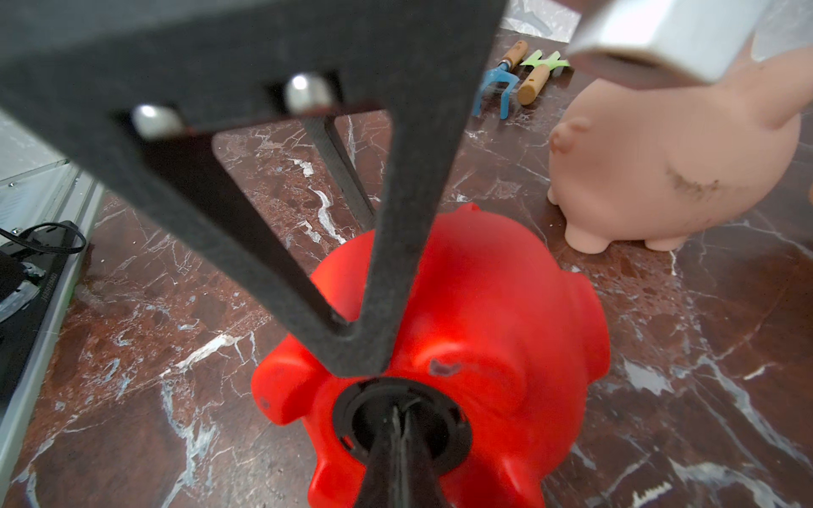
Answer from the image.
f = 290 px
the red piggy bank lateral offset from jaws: right: 27 mm
